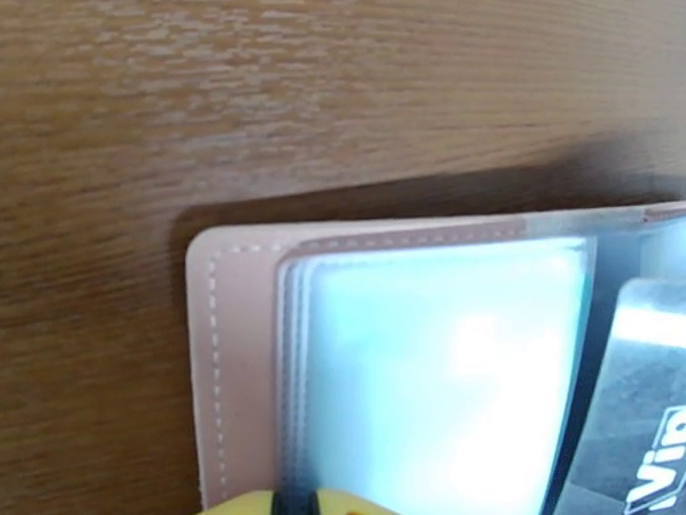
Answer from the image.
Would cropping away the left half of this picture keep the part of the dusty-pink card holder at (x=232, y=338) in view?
no
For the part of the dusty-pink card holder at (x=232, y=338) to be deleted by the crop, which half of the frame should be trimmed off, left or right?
left
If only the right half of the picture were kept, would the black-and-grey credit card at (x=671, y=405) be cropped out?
no
